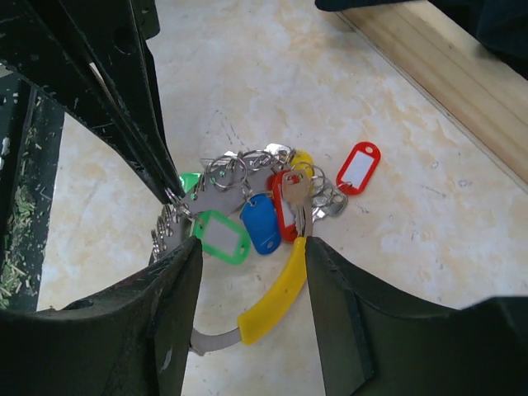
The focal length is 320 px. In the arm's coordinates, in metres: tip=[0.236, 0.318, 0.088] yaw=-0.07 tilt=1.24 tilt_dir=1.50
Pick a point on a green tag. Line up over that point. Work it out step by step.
Green tag: pixel (226, 241)
Where the gripper would land: (255, 270)
Error right in the image ≈ -0.017 m
Error up in the image ≈ 0.010 m
Image right, in the arm's axes = (cos(yaw), sin(yaw)) = (cos(-0.07), sin(-0.07)) = (0.998, -0.070)
Image up, in the arm's axes = (-sin(yaw), cos(yaw)) = (0.070, 0.998)
Move = error right × image right + error up × image up = -0.017 × (0.998, -0.070) + 0.010 × (0.070, 0.998) = (-0.016, 0.011) m
New position = tip + move = (0.236, 0.318) + (-0.016, 0.011) = (0.220, 0.329) m
Length of the move = √((-0.016)² + 0.011²) = 0.019 m
Lined up to begin with (within 0.02 m)? 0.019 < 0.02, so yes
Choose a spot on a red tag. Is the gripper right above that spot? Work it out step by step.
Red tag: pixel (358, 168)
Where the gripper would land: (255, 270)
Error right in the image ≈ 0.076 m
Error up in the image ≈ 0.076 m
Image right, in the arm's axes = (cos(yaw), sin(yaw)) = (cos(-0.07), sin(-0.07)) = (0.998, -0.070)
Image up, in the arm's axes = (-sin(yaw), cos(yaw)) = (0.070, 0.998)
Move = error right × image right + error up × image up = 0.076 × (0.998, -0.070) + 0.076 × (0.070, 0.998) = (0.081, 0.071) m
New position = tip + move = (0.236, 0.318) + (0.081, 0.071) = (0.317, 0.389) m
Length of the move = √(0.081² + 0.071²) = 0.108 m
Lined up (within 0.02 m)? 0.108 ≥ 0.02, so no
